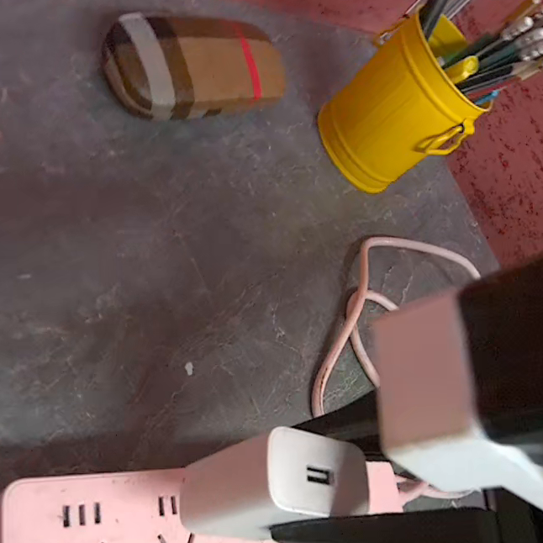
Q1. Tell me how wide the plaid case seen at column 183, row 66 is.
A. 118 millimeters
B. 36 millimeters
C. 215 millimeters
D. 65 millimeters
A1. D.

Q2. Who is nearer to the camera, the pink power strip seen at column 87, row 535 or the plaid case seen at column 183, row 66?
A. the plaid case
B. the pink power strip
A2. B.

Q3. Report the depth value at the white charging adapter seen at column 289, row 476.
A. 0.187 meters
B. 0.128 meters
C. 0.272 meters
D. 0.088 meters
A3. A.

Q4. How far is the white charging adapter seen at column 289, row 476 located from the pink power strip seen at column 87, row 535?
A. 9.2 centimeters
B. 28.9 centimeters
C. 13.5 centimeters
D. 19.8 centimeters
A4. A.

